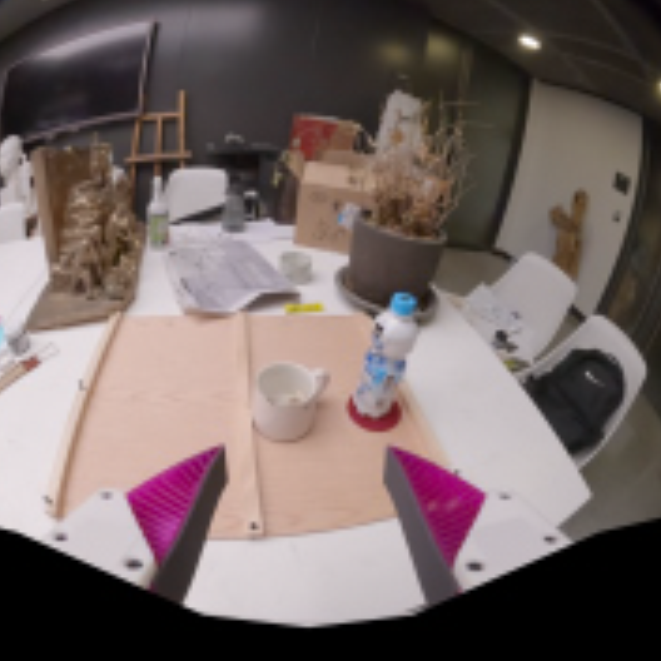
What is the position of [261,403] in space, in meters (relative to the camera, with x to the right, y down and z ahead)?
(-0.089, 0.095, 0.411)

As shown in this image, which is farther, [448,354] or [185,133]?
[185,133]

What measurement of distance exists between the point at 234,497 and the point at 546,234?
13.710 ft

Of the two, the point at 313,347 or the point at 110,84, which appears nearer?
the point at 313,347

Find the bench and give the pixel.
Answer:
(490, 399)

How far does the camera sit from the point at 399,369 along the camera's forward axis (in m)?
0.449

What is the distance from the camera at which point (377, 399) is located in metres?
0.475

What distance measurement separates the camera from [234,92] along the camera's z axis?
1.904 metres

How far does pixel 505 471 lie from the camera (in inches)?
17.81

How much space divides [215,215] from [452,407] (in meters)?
1.730

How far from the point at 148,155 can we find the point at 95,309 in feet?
6.626

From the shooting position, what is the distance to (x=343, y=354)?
2.071ft

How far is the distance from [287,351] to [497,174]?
156.43 inches

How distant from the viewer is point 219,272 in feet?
2.632

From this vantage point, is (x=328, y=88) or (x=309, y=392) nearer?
(x=309, y=392)

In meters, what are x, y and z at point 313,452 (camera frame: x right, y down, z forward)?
(-0.022, 0.172, 0.440)

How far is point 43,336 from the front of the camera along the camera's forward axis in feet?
1.636

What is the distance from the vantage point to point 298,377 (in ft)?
1.558
